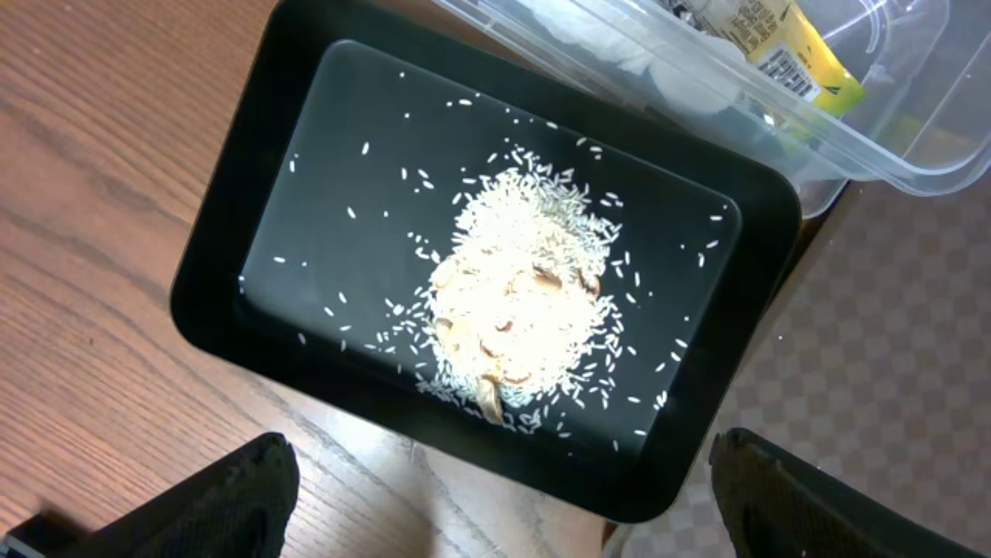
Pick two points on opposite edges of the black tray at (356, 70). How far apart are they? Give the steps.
Actual span ≈ 27.2 cm
Edges: (224, 153), (737, 363)
Span in the image = √((737 - 224)² + (363 - 153)²) = 554 px
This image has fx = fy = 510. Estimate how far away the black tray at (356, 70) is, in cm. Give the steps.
Distance = focal length · actual span / span in the image = 510 · 27.2 / 554 = 25.0 cm
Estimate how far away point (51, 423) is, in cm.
29.6
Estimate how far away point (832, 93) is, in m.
0.244
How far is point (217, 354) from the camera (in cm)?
24.9
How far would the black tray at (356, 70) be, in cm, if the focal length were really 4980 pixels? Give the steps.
Distance = focal length · actual span / span in the image = 4980 · 27.2 / 554 = 244.5 cm
